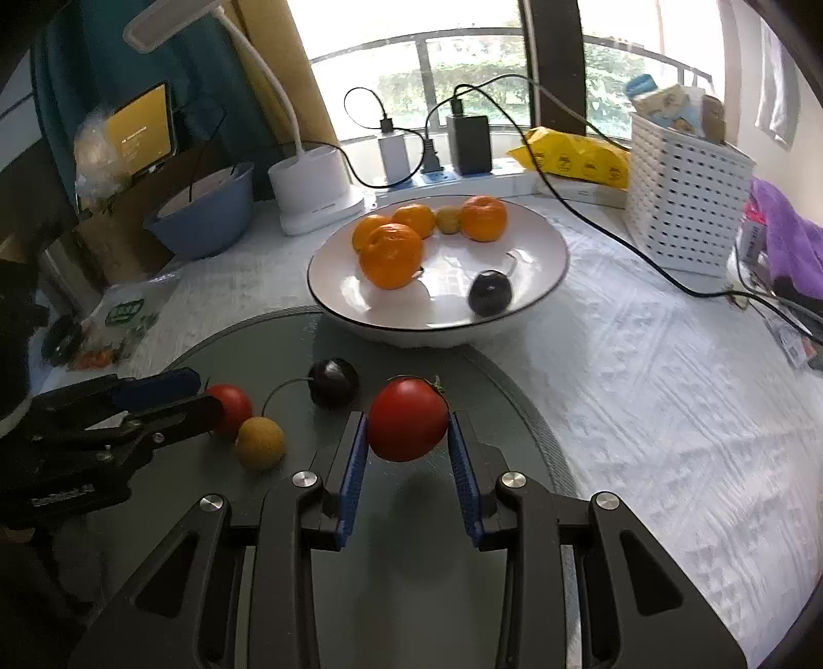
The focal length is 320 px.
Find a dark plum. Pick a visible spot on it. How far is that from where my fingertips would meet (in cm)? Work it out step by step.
Where the fingertips would meet: pixel (408, 424), depth ≈ 12.9 cm
Dark plum: pixel (333, 382), depth ≈ 15.1 cm
Forward = object depth − fingertip depth = 15.1 − 12.9 = 2.2 cm
Right of the fingertips ≈ -3.6 cm
Down from the fingertips ≈ -1.4 cm
Distance = √(forward² + right² + down²) = √(2.2² + (-3.6)² + (-1.4)²) = 4.4 cm
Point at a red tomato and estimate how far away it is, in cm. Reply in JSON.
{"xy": [407, 420], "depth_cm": 11.0}
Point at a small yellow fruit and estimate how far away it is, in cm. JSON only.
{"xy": [260, 443], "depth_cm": 13.3}
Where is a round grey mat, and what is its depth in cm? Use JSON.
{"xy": [515, 412], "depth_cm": 14.4}
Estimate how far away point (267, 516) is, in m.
0.06
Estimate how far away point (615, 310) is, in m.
0.18
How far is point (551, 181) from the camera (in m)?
0.29
